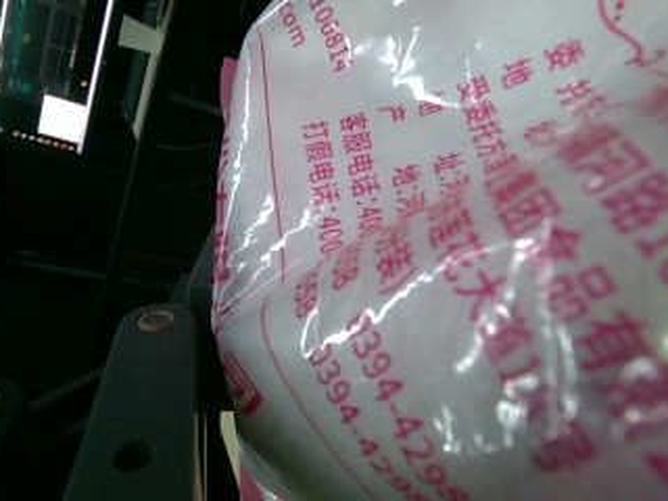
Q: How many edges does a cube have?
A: A cube has twelve edges.
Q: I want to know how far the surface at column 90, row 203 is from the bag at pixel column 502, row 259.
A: 1.86 m
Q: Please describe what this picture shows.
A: The picture shows a close view of a glossy white plastic package with pinkish-red Chinese printing, beside a dark grey mechanical part, with a lit screen in the dim background at the upper left.
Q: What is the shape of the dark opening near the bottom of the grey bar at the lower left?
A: The dark opening is approximately round.
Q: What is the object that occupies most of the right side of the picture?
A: It is a shiny white plastic package printed with pinkish-red Chinese text.
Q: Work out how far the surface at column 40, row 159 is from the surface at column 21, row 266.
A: 0.39 m
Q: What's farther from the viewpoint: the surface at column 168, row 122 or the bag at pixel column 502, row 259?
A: The surface at column 168, row 122
